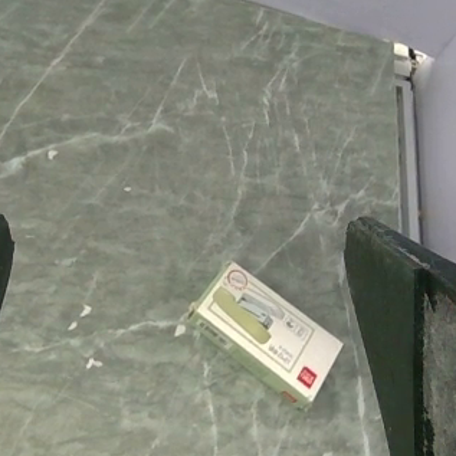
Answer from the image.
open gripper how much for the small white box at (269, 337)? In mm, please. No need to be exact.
Close to 61 mm.
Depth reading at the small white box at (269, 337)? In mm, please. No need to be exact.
That's 435 mm.
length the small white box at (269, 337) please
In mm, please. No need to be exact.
around 110 mm
